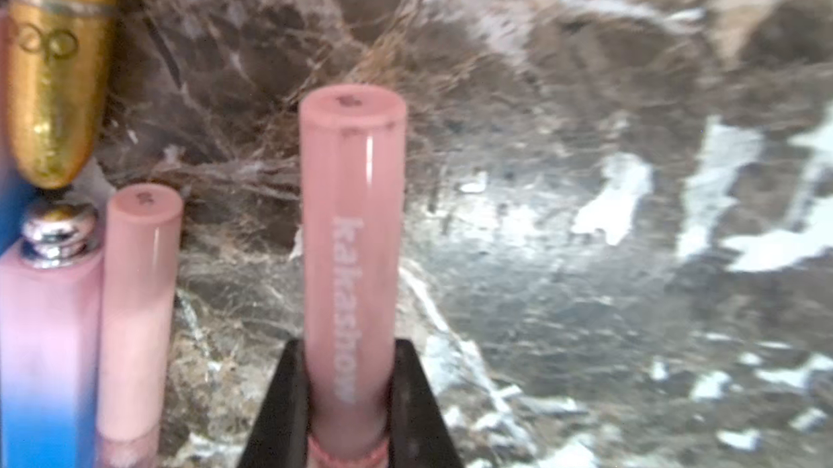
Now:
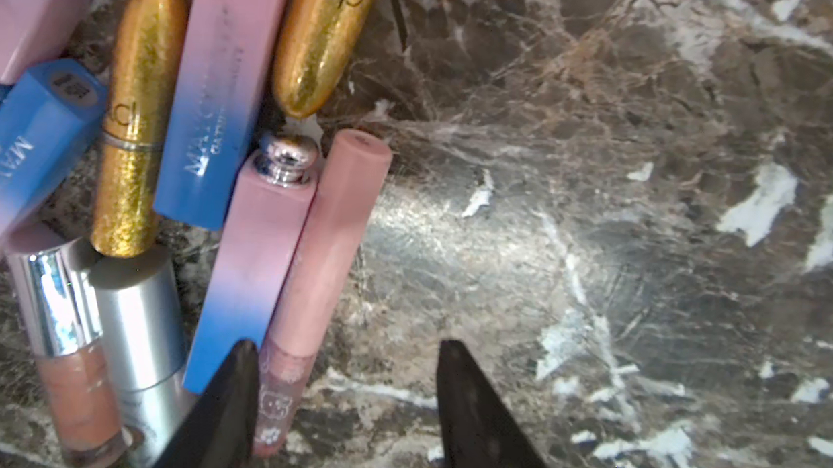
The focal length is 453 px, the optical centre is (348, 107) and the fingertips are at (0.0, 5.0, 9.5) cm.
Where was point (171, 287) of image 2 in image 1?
out of view
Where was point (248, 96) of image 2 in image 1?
out of view
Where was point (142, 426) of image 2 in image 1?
out of view
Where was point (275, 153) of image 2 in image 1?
[35, 234]
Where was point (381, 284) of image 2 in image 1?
[222, 341]
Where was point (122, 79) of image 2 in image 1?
out of view
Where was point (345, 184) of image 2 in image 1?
[124, 254]
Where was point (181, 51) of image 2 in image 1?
out of view
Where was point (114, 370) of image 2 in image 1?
out of view
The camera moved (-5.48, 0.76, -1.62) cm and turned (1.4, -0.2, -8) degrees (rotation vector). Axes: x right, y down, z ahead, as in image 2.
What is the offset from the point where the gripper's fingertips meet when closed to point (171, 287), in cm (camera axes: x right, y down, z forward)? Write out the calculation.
In image 1: out of view, so can't triangulate
Depth ≈ 13.7 cm
Right of the camera ≈ -5.4 cm
Down from the camera ≈ 5.1 cm
Offset = (right, down, depth) - fingertips = (-5.4, 5.1, 13.7) - (0.0, 5.0, 9.5) = (-5.4, 0.1, 4.2) cm
Between the fingers? no
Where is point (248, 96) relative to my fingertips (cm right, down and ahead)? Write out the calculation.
In image 1: out of view, so can't triangulate
Depth ≈ 11.2 cm
Right of the camera = (x - centre x) * depth / focal length = (248 - 348) * 11.2 / 453 = -2.5 cm
Down from the camera = (y - centre y) * depth / focal length = (96 - 107) * 11.2 / 453 = -0.3 cm
Offset = (right, down, depth) - fingertips = (-2.5, -0.3, 11.2) - (0.0, 5.0, 9.5) = (-2.5, -5.3, 1.7) cm
Between the fingers? no
